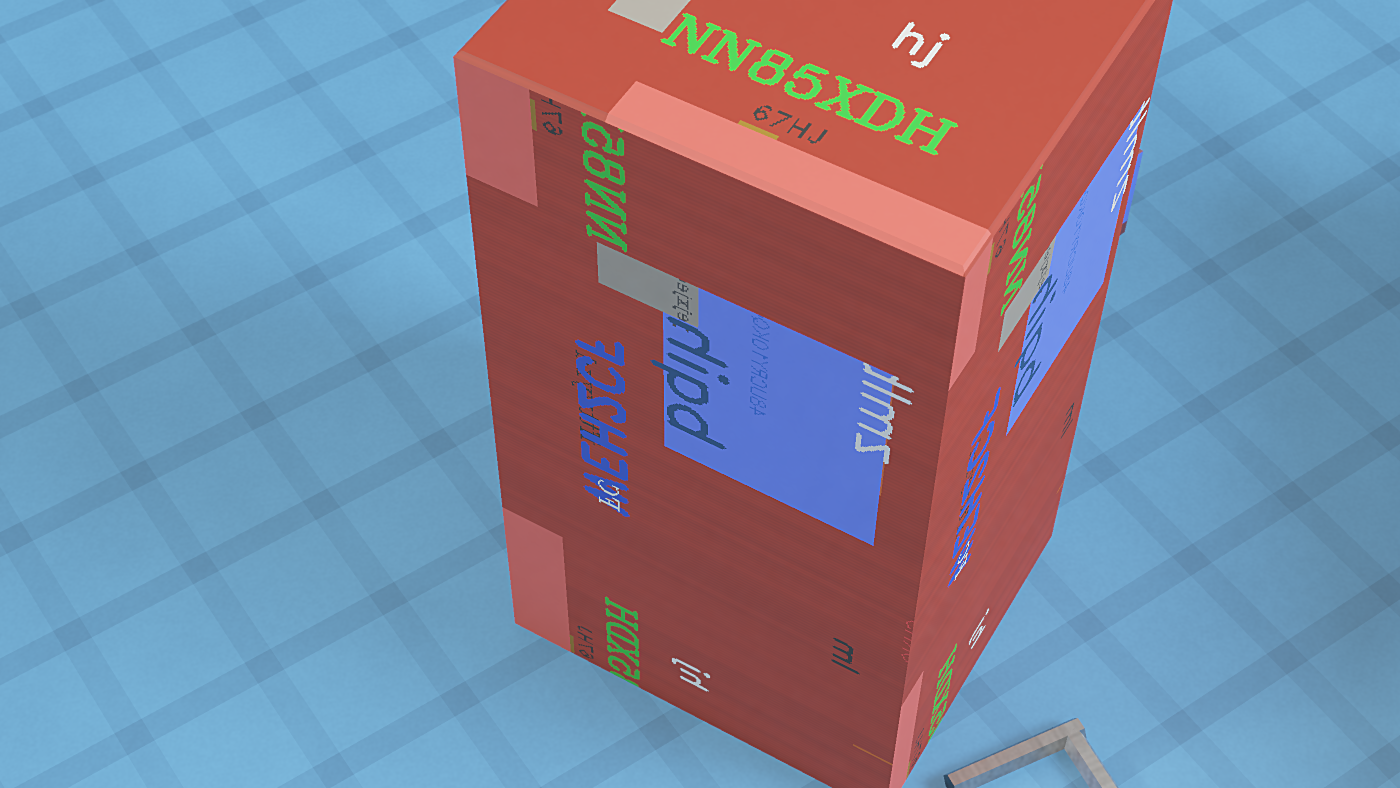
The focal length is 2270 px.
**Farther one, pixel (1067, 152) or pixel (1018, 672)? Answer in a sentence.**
Pixel (1018, 672) sits farther back.

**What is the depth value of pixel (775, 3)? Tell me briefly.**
Roughly 0.284 m.

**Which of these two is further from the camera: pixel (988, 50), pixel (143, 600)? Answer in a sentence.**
Pixel (143, 600) is further away.

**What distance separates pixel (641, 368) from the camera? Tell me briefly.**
0.306 m.

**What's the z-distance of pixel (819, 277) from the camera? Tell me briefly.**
About 0.271 m from the camera.

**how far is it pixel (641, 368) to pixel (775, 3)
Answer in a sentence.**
I get 0.053 m.

